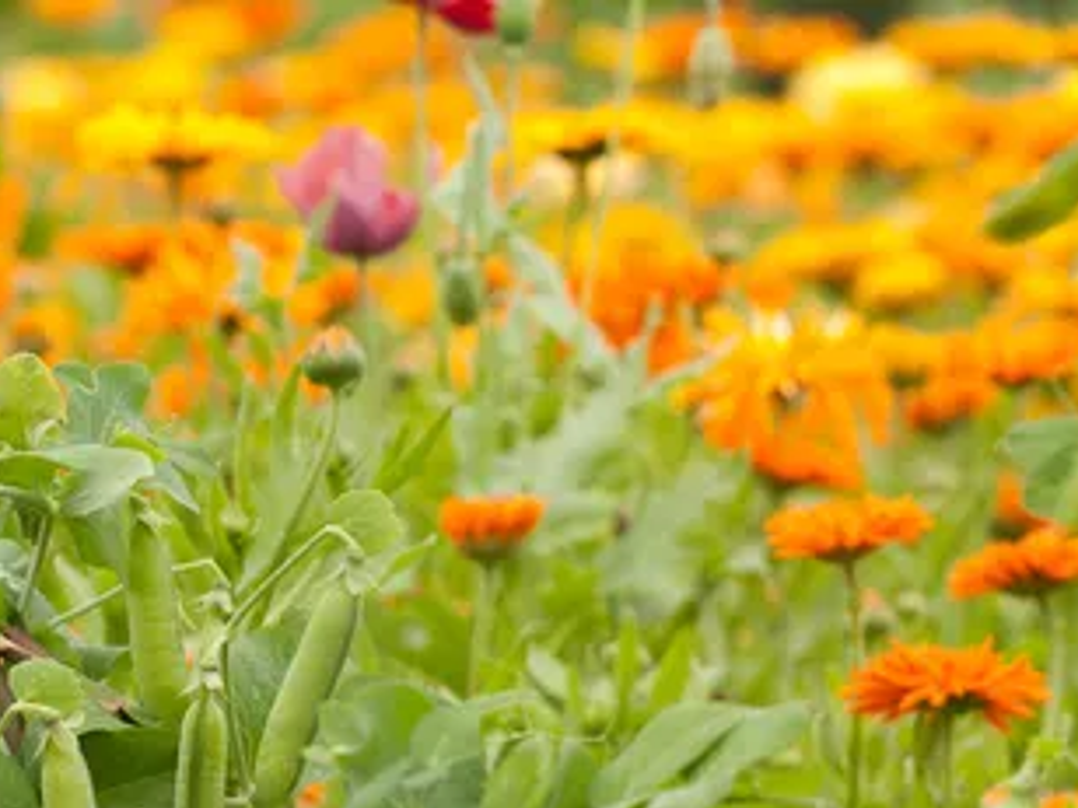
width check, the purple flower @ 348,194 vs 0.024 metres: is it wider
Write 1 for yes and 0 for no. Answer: 1
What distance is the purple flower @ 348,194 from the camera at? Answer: 1471 millimetres
